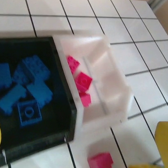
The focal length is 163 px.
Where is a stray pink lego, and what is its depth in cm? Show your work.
Position in the image: (100, 161)
Edge pixels: (88, 159), (112, 159)
Size in pixels = 112 - 88 = 24 px
Physical size: about 4.2 cm
Distance from the camera = focal length * physical size / size in pixels = 163 * 4.2 / 24 = 28.5 cm
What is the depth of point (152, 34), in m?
0.565
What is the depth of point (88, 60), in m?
0.397
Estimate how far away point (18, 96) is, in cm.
26.3
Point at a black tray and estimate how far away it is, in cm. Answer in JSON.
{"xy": [65, 102], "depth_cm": 25.3}
